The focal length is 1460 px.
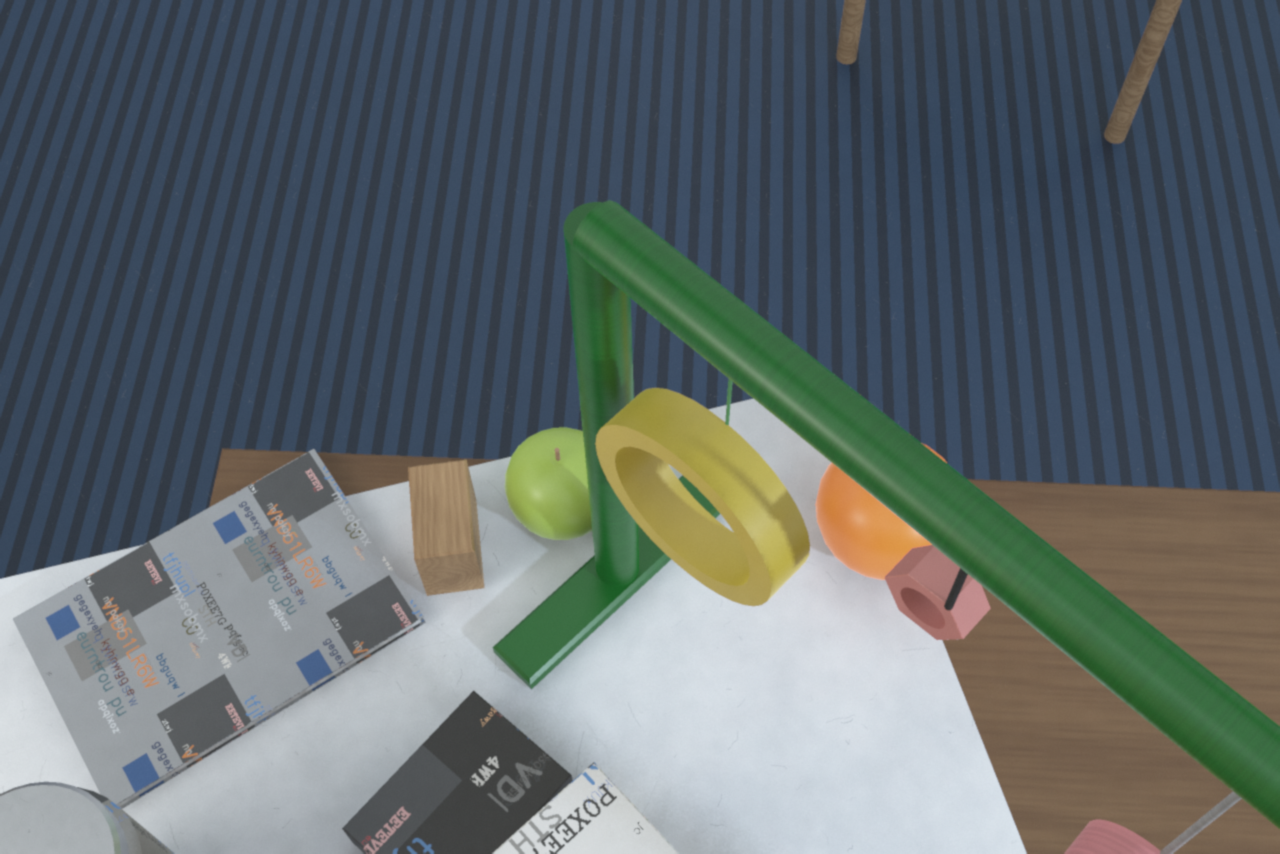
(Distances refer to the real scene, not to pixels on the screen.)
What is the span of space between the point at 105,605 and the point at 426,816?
0.738 feet

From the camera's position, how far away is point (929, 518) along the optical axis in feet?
1.555

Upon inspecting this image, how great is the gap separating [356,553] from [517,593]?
0.093m

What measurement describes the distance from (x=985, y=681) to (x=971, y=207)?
4.027ft

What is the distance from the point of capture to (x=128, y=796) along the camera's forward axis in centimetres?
75.0

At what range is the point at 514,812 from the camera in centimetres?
72.4

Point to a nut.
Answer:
[930, 592]

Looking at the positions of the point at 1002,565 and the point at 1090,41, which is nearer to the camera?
the point at 1002,565

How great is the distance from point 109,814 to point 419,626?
22.8cm

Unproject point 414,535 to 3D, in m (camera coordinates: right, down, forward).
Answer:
(-0.120, 0.058, 0.775)

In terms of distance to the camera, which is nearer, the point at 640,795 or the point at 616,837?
the point at 616,837

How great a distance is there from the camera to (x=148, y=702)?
0.775 metres

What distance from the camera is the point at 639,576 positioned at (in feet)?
2.639

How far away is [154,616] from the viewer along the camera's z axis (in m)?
0.799

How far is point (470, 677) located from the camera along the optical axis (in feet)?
2.590

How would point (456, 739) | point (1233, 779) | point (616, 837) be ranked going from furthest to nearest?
point (456, 739) > point (616, 837) > point (1233, 779)

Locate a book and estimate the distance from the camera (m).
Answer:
(215, 627), 0.796 m

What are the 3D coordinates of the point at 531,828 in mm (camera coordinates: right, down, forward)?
(-46, 172, 625)

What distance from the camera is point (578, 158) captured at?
6.428 feet
